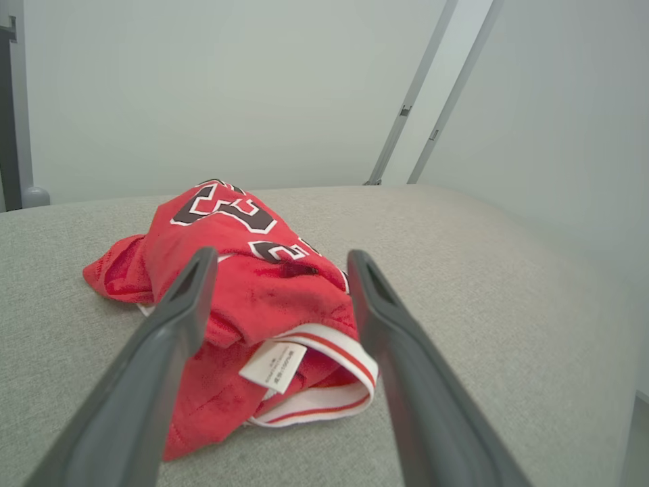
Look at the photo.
Input: how far is it pixel (219, 430) to pixel (153, 31)
In cm, please. Round it.
Output: about 60 cm
Input: ok so pixel (647, 73) and pixel (284, 203), which one is further away from the camera in this shot
Output: pixel (647, 73)
Input: If you measured from the camera, would pixel (351, 34) or pixel (153, 31) be closer?
Output: pixel (153, 31)
Input: Depth reading at pixel (401, 44)? In cm, please. Round it.
Output: about 96 cm
Input: Can you estimate how far pixel (647, 73) is from pixel (284, 203)? In cm, please. Round it.
Output: about 89 cm
Input: What's the camera depth reading for pixel (219, 430)? In cm, please. Round it.
Output: about 16 cm
Input: Tell me how far into the scene pixel (282, 366) sits, measured from the camera. In cm, please. Round it.
Output: about 16 cm
Input: I want to know how far pixel (282, 366) is from pixel (351, 34). In cm, please. Round it.
Output: about 86 cm
